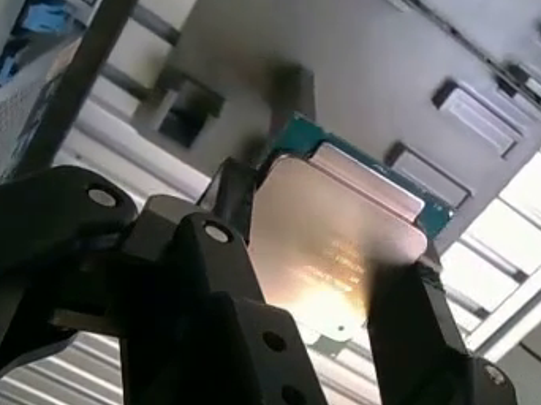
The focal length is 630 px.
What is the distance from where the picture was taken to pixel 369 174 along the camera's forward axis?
5.41 inches

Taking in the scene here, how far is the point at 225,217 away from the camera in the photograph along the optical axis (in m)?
0.13

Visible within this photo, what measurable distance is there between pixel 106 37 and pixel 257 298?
0.975 ft

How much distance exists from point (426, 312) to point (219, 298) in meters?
0.06

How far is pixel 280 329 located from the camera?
8.8 cm

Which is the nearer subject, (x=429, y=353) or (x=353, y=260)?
(x=429, y=353)

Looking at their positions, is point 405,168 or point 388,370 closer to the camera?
point 388,370

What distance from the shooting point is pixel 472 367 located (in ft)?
0.37

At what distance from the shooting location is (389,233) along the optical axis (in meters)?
0.14

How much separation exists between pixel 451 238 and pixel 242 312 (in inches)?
13.93

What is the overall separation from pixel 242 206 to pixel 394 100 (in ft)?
0.88

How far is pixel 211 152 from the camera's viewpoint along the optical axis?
39.8cm

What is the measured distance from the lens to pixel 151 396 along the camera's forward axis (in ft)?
0.31

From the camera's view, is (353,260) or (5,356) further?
(353,260)

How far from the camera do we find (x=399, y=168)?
0.39 metres

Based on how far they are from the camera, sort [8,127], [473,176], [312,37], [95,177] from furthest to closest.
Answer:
[473,176] > [312,37] > [8,127] > [95,177]

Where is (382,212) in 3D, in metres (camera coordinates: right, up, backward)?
(0.025, -0.002, -0.141)

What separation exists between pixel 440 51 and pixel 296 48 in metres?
0.08

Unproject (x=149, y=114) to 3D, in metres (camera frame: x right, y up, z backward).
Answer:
(-0.073, 0.052, -0.391)

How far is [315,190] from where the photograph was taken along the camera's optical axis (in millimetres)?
139

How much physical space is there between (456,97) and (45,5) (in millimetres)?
231

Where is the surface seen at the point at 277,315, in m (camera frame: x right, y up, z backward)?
(0.001, -0.017, -0.092)

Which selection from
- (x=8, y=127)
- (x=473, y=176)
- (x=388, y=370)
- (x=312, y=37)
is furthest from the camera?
(x=473, y=176)
